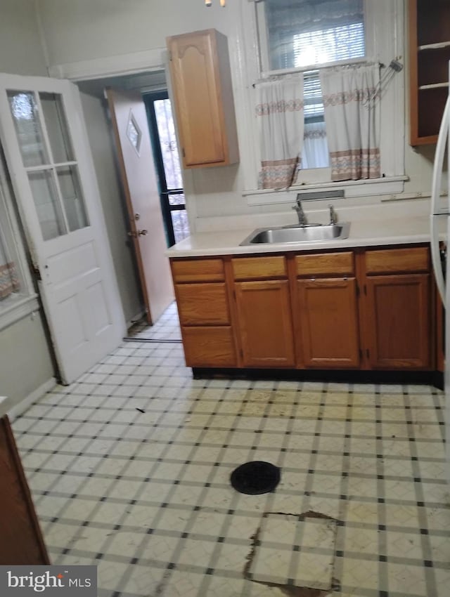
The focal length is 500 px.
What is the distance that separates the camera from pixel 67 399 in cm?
316

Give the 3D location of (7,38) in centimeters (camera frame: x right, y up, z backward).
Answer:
(-133, 159, -305)

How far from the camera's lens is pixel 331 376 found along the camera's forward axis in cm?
297

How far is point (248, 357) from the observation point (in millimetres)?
3008

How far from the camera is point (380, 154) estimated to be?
3064 millimetres

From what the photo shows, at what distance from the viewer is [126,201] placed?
13.1 feet

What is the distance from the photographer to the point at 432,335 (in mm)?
2629

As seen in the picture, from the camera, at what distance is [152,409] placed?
2.92 meters

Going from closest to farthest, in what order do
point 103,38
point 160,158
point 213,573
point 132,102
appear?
point 213,573 → point 103,38 → point 132,102 → point 160,158

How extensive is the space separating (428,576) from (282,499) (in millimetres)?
617

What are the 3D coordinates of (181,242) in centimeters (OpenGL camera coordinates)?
(-28, 35, -315)

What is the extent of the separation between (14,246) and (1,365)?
0.73 meters

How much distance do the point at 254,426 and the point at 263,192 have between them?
1552mm

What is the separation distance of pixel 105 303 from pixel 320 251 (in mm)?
1807

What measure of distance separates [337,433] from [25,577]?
155cm

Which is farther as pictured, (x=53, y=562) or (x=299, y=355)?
(x=299, y=355)

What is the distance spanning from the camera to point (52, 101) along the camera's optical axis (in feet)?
11.0

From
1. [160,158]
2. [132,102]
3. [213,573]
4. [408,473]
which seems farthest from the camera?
[160,158]

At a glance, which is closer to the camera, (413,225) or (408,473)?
(408,473)

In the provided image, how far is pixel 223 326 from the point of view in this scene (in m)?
3.00

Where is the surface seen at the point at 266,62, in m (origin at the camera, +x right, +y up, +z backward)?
(0.26, 1.48, -3.12)

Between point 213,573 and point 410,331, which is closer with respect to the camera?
point 213,573

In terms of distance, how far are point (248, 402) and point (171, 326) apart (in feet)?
4.92
